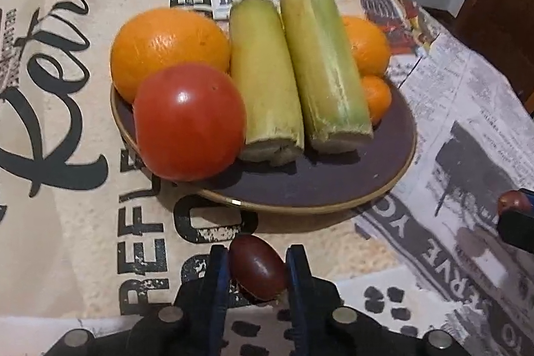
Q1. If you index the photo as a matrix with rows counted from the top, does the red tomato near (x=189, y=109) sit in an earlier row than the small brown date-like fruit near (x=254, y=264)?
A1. Yes

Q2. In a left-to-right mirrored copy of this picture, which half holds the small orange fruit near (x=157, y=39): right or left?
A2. Right

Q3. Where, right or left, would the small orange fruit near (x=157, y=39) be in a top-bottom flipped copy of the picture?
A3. Left

